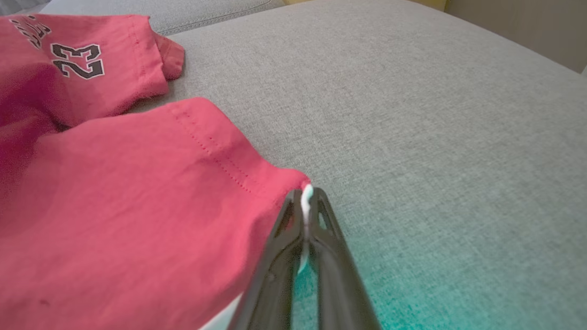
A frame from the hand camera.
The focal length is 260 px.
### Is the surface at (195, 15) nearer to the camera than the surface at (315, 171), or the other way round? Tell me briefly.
Closer: the surface at (315, 171)

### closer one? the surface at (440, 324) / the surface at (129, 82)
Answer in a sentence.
I'd say the surface at (440, 324).

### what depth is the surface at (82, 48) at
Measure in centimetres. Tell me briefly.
Roughly 19.6 centimetres from the viewpoint.

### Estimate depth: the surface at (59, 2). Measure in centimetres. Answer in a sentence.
Its depth is about 57.9 centimetres.

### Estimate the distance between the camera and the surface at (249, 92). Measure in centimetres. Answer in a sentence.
The surface at (249, 92) sits about 18.3 centimetres away.

